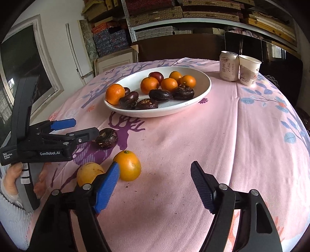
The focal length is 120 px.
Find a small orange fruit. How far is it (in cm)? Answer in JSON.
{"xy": [128, 165], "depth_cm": 13.0}
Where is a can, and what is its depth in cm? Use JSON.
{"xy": [228, 65], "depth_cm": 25.7}
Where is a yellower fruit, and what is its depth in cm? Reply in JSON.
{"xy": [88, 173], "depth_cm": 12.5}
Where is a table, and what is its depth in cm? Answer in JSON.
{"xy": [193, 147], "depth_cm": 16.3}
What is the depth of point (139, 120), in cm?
22.5
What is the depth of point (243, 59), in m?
0.21
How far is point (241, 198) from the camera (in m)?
0.06
